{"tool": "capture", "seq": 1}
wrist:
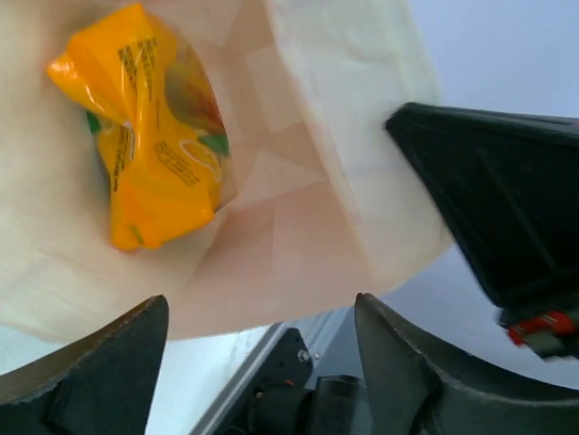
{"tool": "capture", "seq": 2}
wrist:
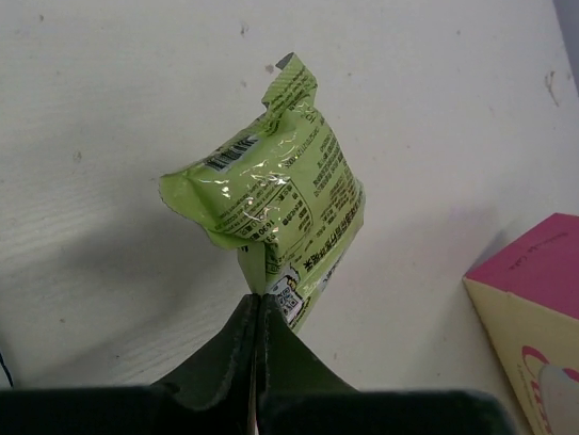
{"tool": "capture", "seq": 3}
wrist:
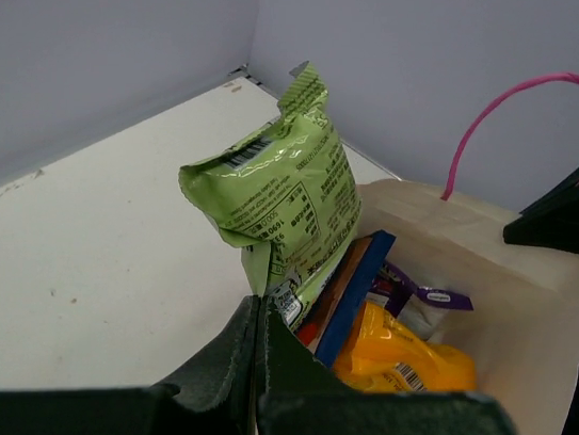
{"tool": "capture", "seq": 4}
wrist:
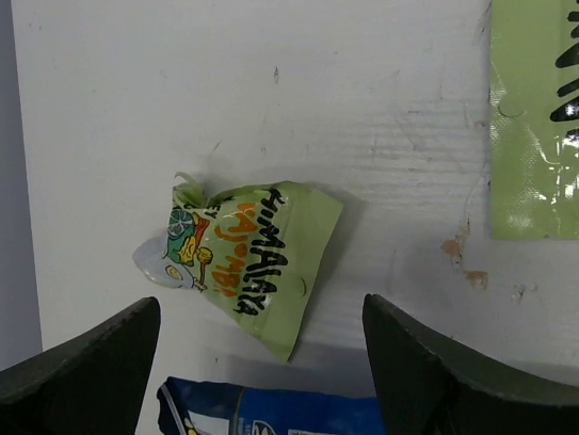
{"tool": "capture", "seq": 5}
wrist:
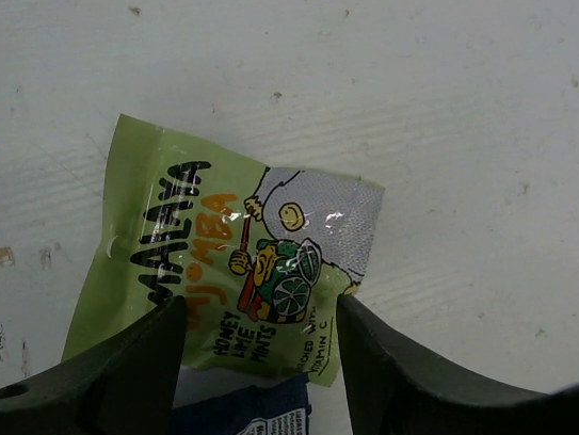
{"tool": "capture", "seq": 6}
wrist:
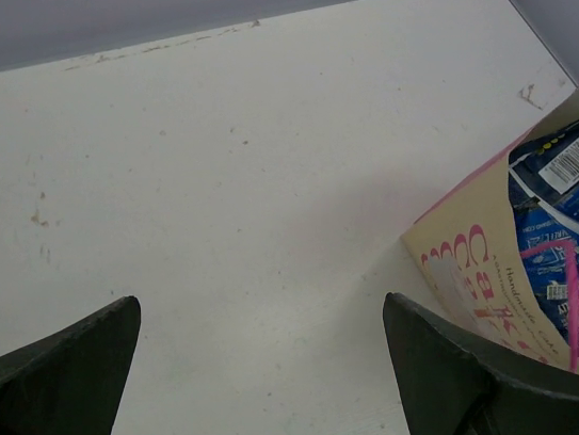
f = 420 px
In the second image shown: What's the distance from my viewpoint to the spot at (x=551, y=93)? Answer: Maybe 53.5 cm.
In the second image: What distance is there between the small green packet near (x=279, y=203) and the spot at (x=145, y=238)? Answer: About 9.3 cm, straight-line.
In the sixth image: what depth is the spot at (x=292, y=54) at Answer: The camera is 62.4 cm from the spot at (x=292, y=54).
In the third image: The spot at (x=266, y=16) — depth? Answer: The depth is 83.7 cm.
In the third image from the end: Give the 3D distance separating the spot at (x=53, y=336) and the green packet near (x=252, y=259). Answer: My estimate is 21.2 cm.
